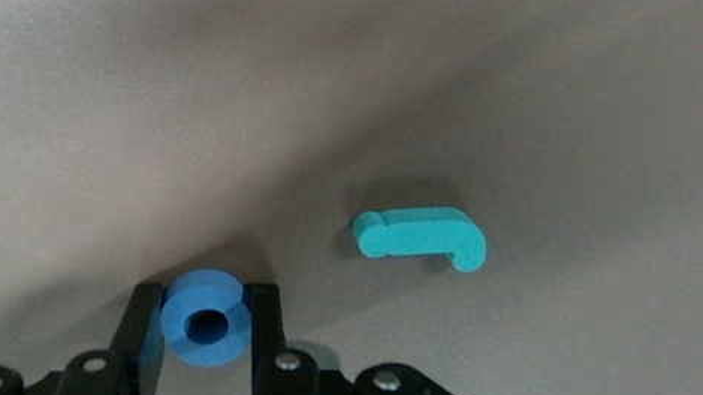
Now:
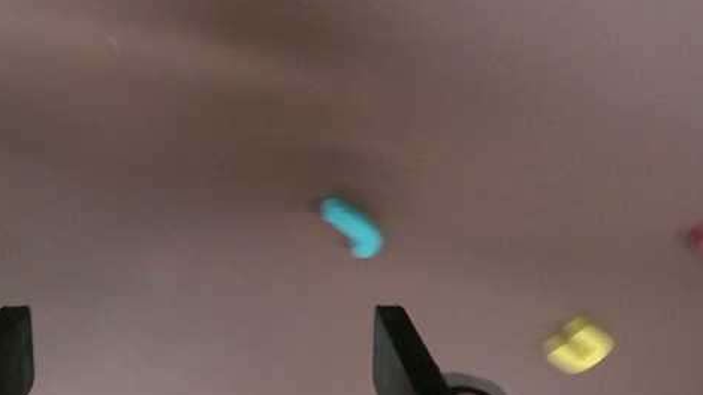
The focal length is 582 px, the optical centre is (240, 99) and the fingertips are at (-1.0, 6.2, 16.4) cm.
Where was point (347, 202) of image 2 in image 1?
[388, 209]
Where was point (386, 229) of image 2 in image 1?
[478, 213]
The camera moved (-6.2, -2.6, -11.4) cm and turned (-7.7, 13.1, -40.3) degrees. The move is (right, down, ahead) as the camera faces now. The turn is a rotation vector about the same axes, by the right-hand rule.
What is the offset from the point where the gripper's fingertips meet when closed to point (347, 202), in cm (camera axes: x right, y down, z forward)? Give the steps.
Same point in image 1: (388, 209)
Lens distortion: small
With the camera's turn undone = (388, 209) rotated by (7.7, -13.1, 40.3) degrees = (185, 157)
Disparity in x = 185 - 347 = -162 px
Pixels from centre = 185 - 240 = -55 px
Depth = (focal length × move right - pixels from centre × move ahead) / disparity = (582 × (-6.2) - (-55) × (-11.4)) / (-162) = (-3608.4 - 627) / (-162) = -4235.4 / (-162) = 26.1 cm
Right of the camera = (x - centre x) × depth / focal length = (347 - 240) × 26.1 / 582 = 4.8 cm
Down from the camera = (y - centre y) × depth / focal length = (202 - 99) × 26.1 / 582 = 4.6 cm
Offset = (right, down, depth) - fingertips = (4.8, 4.6, 26.1) - (-1.0, 6.2, 16.4) = (5.8, -1.6, 9.7) cm
Between the fingers? no
